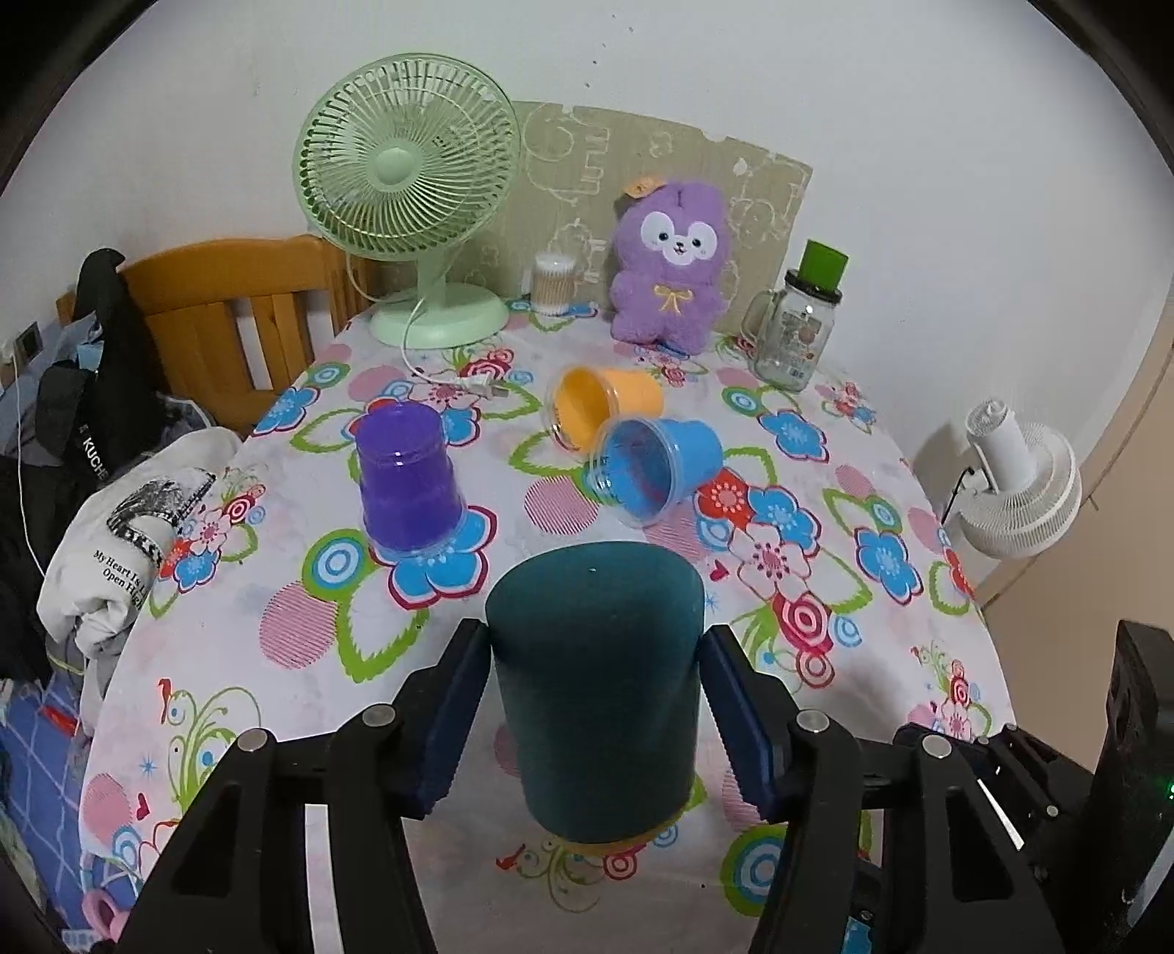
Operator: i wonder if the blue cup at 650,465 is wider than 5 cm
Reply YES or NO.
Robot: YES
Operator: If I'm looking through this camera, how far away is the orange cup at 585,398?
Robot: 36.8 cm
